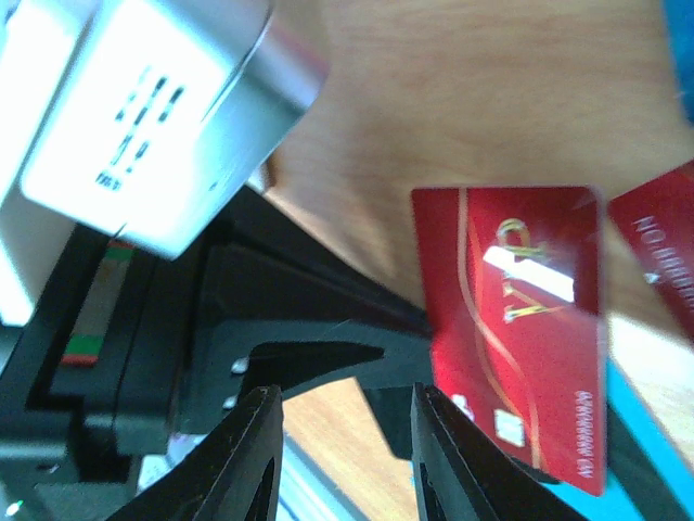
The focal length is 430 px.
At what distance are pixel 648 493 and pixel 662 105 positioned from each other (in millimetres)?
93

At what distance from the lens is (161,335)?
0.267ft

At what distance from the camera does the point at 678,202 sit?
0.08 metres

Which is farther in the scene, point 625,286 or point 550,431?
point 550,431

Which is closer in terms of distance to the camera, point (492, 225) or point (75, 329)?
point (75, 329)

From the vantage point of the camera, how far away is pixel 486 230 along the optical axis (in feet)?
0.38

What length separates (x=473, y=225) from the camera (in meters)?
0.12

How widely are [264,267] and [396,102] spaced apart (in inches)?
2.39

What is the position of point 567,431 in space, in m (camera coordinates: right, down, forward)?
(0.062, 0.048, 0.116)

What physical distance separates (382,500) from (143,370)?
0.19m

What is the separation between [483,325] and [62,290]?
4.19 inches

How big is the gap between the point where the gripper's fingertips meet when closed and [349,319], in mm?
26

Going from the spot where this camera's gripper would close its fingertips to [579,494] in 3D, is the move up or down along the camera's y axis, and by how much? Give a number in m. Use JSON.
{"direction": "down", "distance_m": 0.034}

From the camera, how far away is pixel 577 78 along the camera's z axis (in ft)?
0.28

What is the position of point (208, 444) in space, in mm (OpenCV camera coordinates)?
(-21, 29, 67)

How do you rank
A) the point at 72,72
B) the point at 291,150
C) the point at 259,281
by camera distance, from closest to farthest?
the point at 72,72
the point at 259,281
the point at 291,150

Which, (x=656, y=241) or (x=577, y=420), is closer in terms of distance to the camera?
(x=656, y=241)

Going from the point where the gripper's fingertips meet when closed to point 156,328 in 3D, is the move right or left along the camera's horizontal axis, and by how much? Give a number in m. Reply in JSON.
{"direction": "left", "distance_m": 0.037}

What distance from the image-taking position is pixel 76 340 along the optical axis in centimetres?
7.7

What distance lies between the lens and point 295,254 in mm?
117

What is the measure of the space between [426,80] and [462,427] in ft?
0.28

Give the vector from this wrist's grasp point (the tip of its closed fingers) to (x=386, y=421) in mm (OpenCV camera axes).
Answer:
(18, 39, 92)

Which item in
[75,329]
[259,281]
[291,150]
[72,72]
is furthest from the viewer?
[291,150]

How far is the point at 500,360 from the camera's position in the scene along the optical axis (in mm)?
125

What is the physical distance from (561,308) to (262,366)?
0.09m

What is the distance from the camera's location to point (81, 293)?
0.278 feet

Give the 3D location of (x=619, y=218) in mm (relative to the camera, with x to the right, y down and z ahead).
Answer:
(58, -8, 89)
